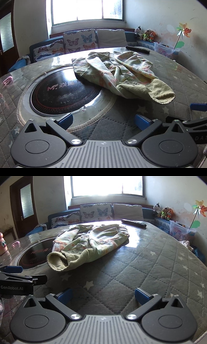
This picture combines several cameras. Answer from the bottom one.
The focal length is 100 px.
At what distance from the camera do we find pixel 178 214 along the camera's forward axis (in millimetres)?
1170

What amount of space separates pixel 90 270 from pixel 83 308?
0.094 m

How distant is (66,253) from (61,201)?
82.03 inches

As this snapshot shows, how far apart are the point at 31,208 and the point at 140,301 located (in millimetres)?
2992

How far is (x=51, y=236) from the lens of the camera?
1.442 feet

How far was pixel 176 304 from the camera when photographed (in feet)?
0.213

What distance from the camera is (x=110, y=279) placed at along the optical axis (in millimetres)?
189

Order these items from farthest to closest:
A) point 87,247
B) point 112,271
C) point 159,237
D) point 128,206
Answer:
point 128,206, point 159,237, point 87,247, point 112,271

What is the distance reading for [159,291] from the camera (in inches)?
6.10

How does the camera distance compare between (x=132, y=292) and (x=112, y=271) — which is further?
(x=112, y=271)

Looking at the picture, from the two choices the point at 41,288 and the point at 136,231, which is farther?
the point at 136,231

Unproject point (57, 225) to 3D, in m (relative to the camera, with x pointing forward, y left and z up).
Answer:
(1.568, 0.867, 0.765)

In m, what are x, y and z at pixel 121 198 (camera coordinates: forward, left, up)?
(2.144, -0.491, 1.849)

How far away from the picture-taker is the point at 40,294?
0.159 m

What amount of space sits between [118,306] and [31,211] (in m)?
2.956

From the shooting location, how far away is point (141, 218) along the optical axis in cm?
164.1

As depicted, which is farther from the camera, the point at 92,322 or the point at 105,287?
the point at 105,287

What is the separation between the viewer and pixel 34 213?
1.599 m

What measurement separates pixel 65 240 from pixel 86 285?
18.8 centimetres

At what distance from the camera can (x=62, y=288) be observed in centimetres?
17.3

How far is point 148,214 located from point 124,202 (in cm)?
79.6

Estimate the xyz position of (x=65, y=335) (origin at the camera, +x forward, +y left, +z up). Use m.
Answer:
(0.038, 0.019, -0.036)

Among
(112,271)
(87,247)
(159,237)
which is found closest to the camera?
(112,271)
